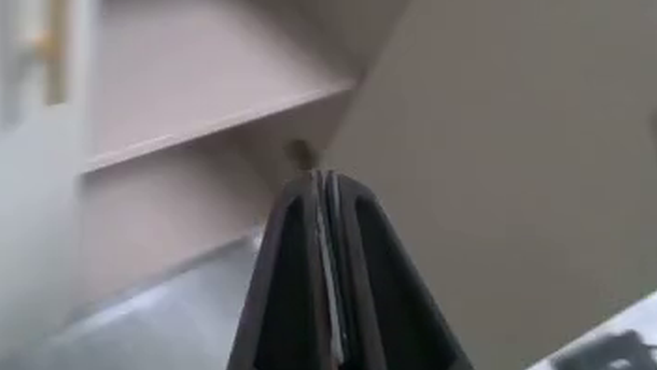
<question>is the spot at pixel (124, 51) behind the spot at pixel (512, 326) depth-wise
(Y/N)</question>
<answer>N</answer>
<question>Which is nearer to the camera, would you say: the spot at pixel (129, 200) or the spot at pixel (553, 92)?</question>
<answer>the spot at pixel (553, 92)</answer>
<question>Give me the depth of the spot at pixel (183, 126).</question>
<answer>61.9 cm</answer>
